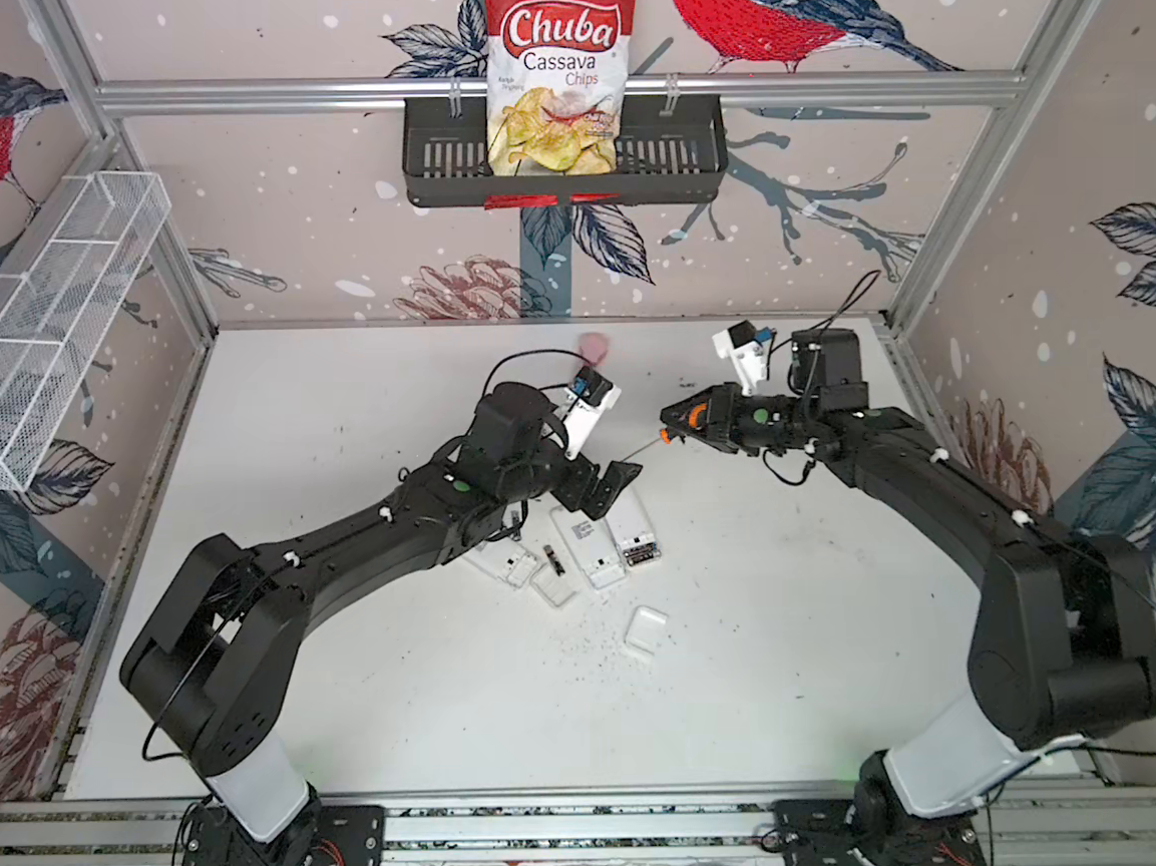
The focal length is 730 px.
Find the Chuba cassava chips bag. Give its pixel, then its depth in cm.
(557, 39), 84.1 cm
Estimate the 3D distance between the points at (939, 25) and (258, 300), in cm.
106.3
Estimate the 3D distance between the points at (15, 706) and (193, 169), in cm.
71.9
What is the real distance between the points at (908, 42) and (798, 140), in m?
0.171
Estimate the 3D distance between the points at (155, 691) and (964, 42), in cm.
111.0
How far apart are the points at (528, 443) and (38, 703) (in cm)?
67.2
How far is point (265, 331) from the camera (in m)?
1.269
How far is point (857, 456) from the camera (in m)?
0.649
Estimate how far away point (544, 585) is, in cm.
93.1
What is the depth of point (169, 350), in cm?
119.3
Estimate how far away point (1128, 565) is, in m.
0.469
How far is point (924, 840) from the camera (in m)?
0.683
